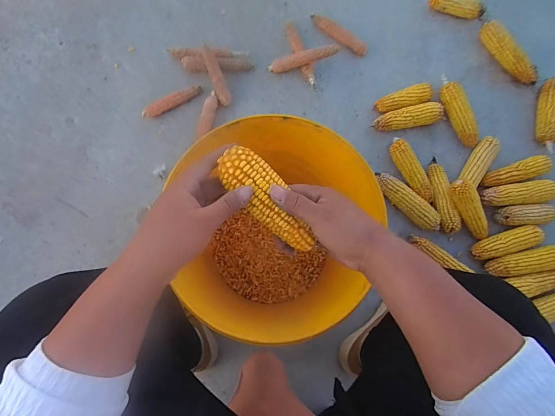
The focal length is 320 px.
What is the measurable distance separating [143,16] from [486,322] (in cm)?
97.9

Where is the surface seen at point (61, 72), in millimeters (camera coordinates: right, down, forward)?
(-535, -337, 802)

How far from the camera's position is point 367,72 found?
0.843 metres

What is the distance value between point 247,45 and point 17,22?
577 mm

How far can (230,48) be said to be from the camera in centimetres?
82.3

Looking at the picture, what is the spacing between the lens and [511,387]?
0.792ft

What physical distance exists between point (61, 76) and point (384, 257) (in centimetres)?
88.8

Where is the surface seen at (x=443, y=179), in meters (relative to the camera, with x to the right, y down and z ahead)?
(0.380, -0.066, 0.738)

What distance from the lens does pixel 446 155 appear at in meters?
0.796

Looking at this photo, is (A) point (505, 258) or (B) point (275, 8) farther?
(B) point (275, 8)

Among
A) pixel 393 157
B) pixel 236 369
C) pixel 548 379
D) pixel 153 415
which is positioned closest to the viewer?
pixel 548 379

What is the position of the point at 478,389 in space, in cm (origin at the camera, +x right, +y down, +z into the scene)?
(15.5, 14.0, 25.0)

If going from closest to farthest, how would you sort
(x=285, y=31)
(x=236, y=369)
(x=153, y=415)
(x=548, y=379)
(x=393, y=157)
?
(x=548, y=379), (x=153, y=415), (x=236, y=369), (x=393, y=157), (x=285, y=31)

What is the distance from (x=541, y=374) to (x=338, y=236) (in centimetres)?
18.2

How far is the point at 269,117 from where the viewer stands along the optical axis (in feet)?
1.466

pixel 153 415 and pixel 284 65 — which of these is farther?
pixel 284 65

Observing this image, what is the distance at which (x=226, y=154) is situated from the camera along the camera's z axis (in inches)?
12.09

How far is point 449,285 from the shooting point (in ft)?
0.936

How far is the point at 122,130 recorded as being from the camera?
780 millimetres

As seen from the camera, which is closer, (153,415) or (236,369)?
(153,415)

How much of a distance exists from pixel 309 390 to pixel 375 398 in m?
0.315

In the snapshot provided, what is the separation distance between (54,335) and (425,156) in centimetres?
80.1

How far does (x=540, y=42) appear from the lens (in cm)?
90.9
